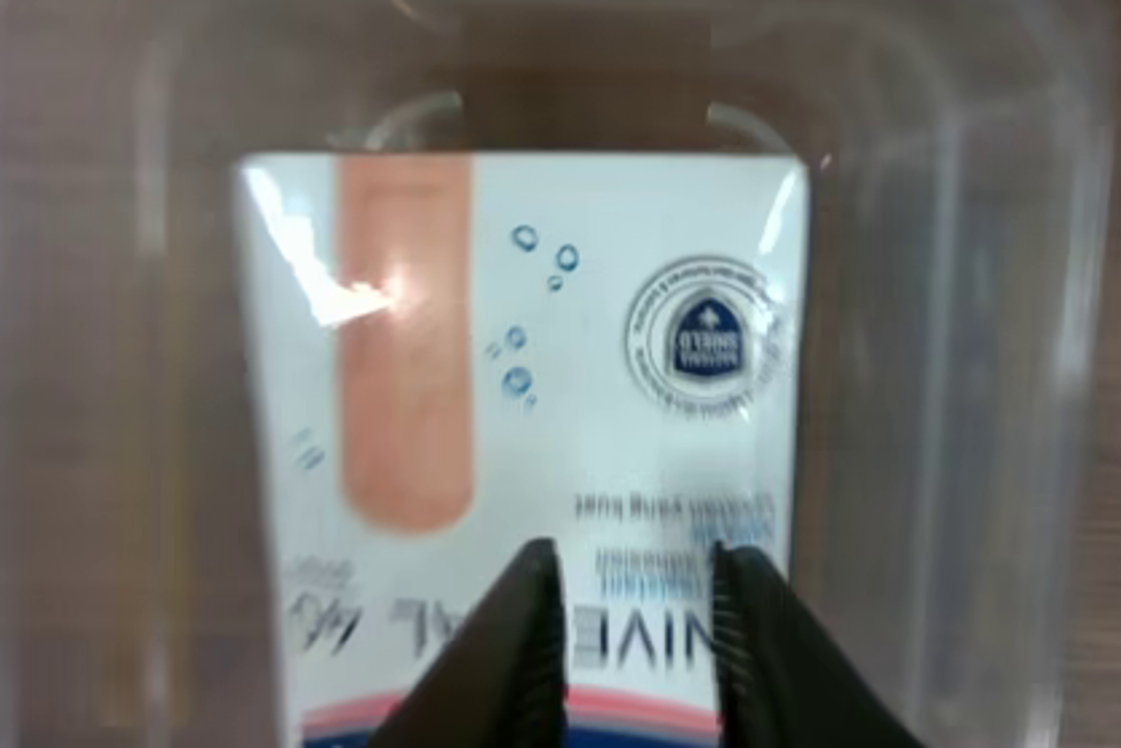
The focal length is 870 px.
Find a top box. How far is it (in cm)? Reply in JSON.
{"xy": [535, 323], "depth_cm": 11.9}
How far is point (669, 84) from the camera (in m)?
0.197
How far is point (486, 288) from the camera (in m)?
0.119
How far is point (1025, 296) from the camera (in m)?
0.204
